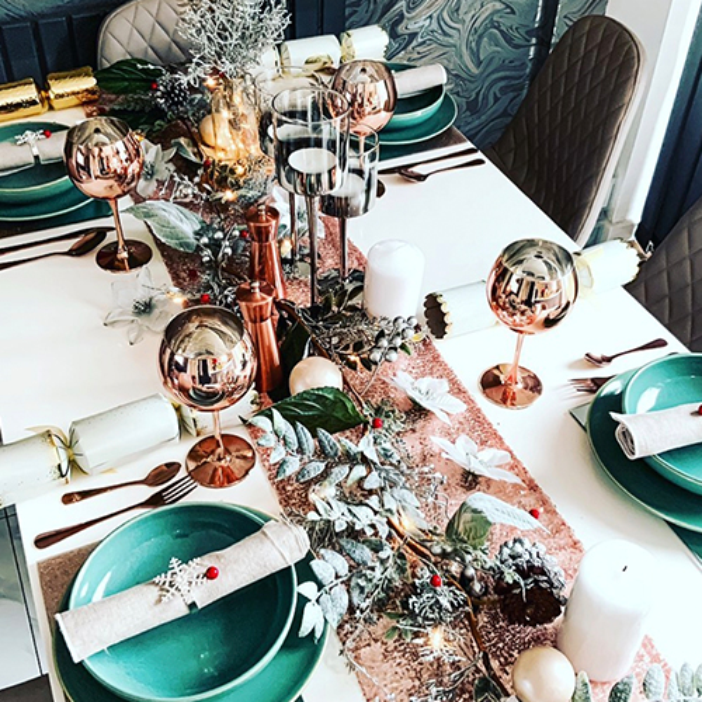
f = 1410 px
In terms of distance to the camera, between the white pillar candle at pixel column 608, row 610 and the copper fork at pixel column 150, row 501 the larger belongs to the copper fork.
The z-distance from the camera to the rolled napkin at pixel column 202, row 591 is 119 cm.
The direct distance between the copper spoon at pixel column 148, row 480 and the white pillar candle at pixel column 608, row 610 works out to 46 cm.
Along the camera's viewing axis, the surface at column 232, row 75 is 166 cm out.
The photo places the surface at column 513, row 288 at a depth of 135 cm.
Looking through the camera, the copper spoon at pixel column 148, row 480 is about 133 cm away.
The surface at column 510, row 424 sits 140 cm from the camera.
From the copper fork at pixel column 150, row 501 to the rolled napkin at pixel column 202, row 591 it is 15 cm.
